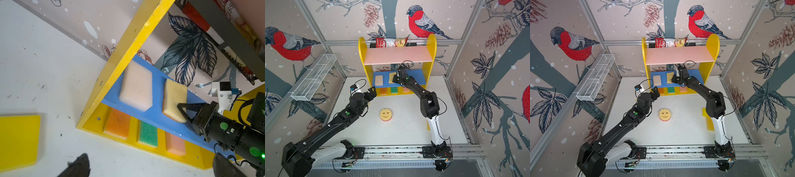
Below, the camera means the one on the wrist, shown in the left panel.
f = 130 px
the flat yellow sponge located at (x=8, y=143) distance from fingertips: 28.6cm.
